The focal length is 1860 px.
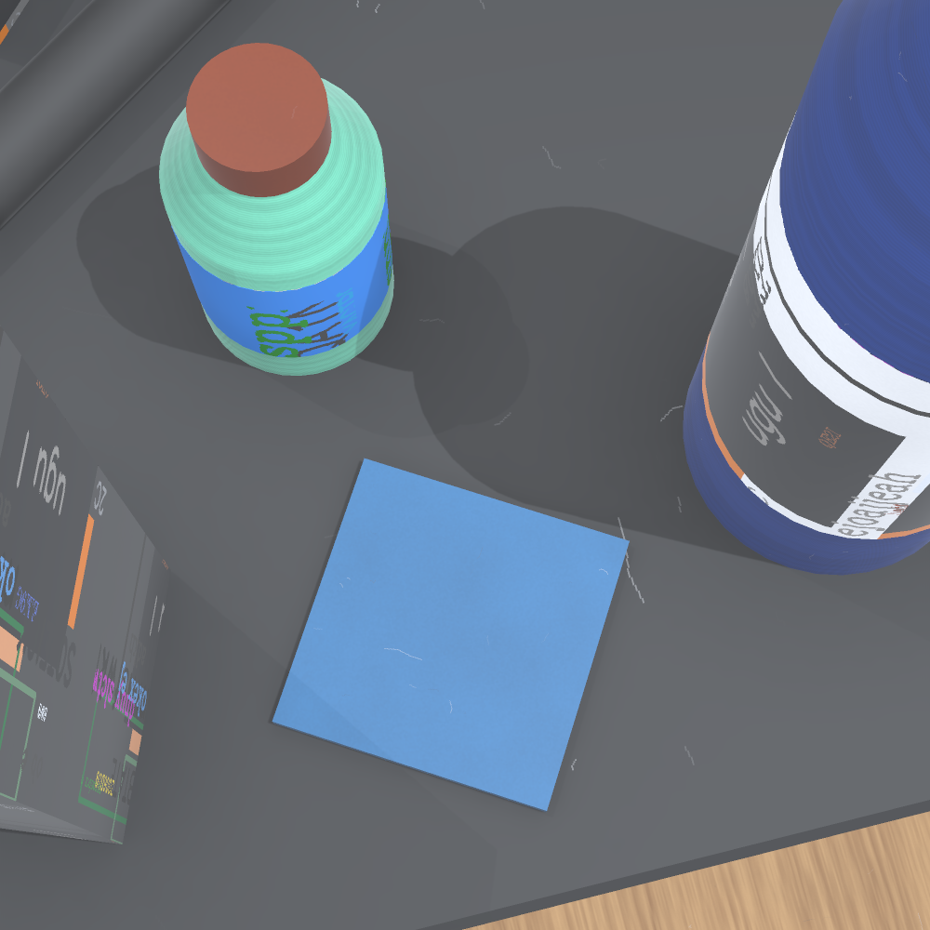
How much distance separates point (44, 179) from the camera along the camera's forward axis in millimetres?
487

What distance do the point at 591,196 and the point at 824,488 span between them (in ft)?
0.429

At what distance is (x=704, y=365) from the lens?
1.446 feet

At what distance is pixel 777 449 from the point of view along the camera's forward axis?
402mm

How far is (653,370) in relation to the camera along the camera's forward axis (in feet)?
1.596

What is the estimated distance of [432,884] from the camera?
45.1cm

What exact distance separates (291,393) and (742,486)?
122 millimetres

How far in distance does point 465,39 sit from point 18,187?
12.8cm

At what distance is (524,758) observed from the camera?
0.455 meters

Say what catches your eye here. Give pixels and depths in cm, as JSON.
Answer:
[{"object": "tile", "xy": [453, 634], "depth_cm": 46.4}]

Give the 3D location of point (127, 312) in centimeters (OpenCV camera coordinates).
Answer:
(-8.9, -4.0, 49.0)

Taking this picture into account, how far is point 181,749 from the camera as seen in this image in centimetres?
45.9

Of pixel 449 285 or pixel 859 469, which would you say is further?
pixel 449 285

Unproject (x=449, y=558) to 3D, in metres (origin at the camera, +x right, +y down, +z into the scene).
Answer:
(-0.004, 0.024, 0.469)

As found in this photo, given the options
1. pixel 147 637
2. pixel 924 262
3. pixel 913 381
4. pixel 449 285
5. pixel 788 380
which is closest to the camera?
pixel 924 262

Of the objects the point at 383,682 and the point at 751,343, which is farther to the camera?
the point at 383,682

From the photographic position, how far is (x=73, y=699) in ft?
1.247

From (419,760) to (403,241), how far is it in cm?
13.8
